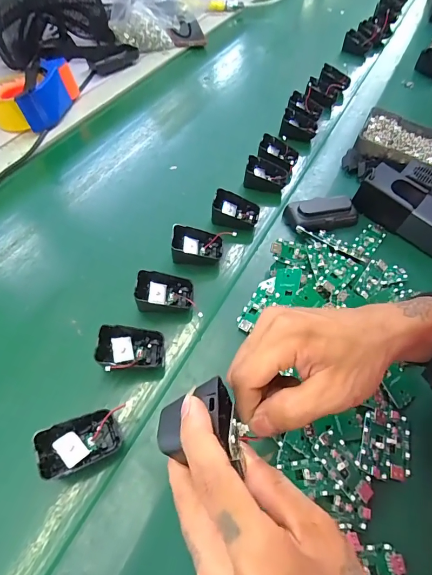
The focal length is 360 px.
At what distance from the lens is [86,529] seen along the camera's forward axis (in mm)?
320

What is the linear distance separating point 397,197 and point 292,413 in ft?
1.323

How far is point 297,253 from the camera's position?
0.466 meters

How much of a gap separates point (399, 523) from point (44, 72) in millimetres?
818

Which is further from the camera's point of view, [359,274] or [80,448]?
[359,274]

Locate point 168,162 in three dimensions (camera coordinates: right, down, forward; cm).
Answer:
(-8.3, -22.3, 63.9)

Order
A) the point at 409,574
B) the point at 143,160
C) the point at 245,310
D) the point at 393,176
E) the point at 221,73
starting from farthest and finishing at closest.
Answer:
the point at 221,73 > the point at 143,160 > the point at 393,176 > the point at 245,310 > the point at 409,574

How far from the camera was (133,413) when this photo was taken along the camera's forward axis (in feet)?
1.258

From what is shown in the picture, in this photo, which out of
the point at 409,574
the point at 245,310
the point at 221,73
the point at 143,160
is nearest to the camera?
the point at 409,574

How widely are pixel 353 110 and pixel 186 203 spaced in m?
0.400

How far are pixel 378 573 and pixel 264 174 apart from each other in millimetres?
503

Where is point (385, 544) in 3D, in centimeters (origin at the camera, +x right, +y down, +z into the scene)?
(15.2, 22.9, 32.5)

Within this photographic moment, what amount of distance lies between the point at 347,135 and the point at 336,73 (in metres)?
0.195

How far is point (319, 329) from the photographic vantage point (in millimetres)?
217

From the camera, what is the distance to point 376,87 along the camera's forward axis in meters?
0.784

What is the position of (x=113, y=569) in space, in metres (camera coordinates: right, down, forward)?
(-0.081, 0.225, 0.304)

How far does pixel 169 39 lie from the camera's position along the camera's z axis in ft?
2.614

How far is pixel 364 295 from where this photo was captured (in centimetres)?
45.1

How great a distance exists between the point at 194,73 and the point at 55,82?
379 mm

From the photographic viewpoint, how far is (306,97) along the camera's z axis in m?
0.678

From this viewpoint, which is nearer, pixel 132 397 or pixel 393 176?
pixel 132 397

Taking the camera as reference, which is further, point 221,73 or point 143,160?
point 221,73

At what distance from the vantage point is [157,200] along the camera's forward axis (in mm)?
623
